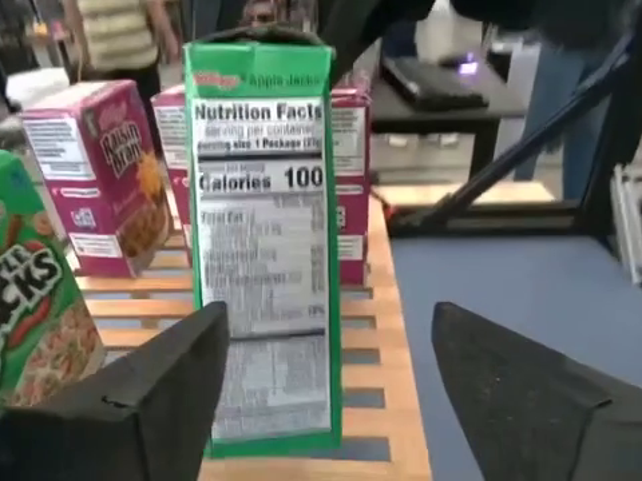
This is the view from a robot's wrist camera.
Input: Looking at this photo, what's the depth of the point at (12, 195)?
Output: 17.3 cm
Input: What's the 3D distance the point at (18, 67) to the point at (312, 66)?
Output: 501.0 cm
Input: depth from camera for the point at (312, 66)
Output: 11.4 cm
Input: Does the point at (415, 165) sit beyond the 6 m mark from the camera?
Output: nope
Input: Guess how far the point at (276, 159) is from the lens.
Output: 11.4 cm
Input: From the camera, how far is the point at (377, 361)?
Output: 23.5 cm
